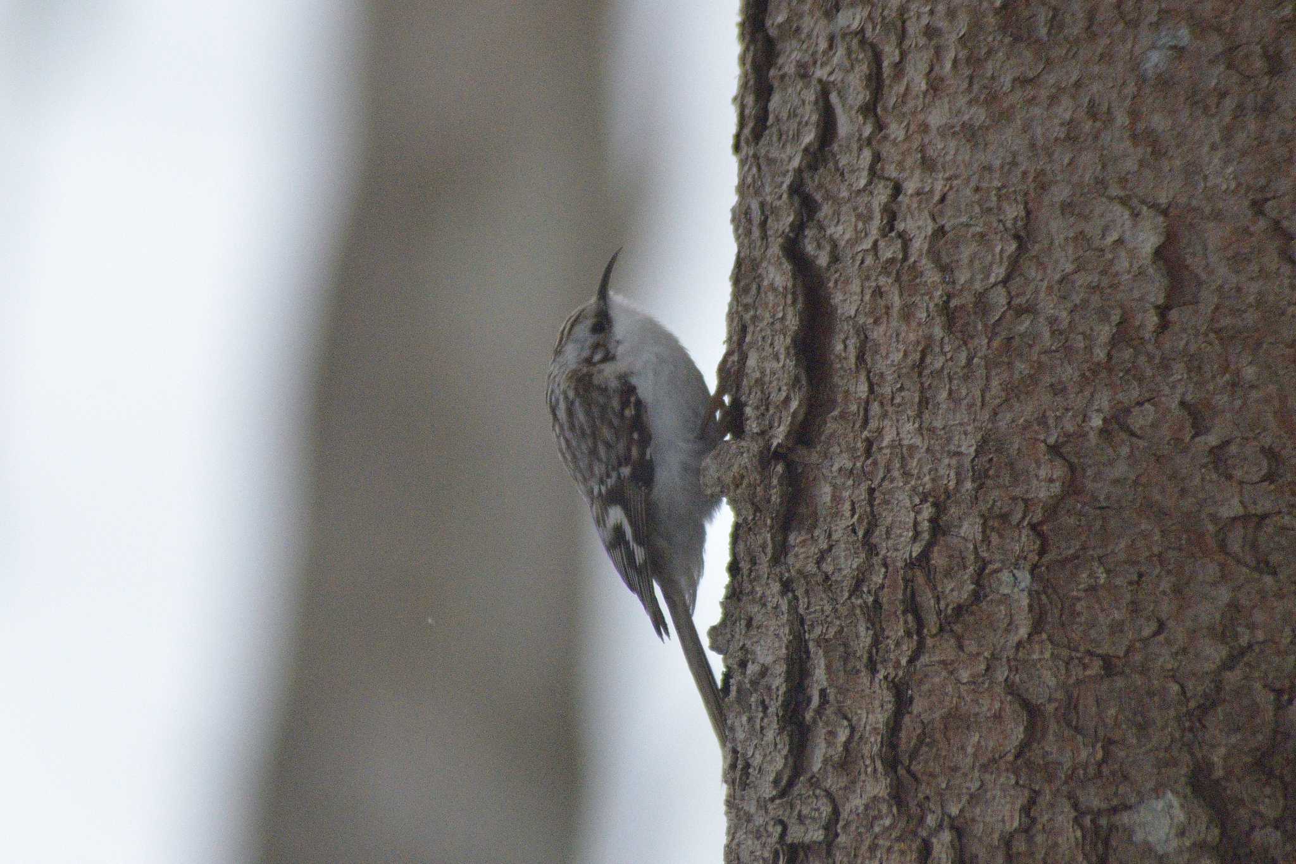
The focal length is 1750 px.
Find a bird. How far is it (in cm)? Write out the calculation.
Location: (640, 459)
Edge pixels: (609, 260), (722, 746)
Size in the image = sqrt((722 - 609)**2 + (746 - 260)**2) = 499 px
Physical size ~ 12.3 cm
Distance = focal length * physical size / size in the image = 1750 * 12.3 / 499 = 43.1 cm
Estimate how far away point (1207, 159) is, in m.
0.27
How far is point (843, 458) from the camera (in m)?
0.29
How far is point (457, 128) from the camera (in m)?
0.47
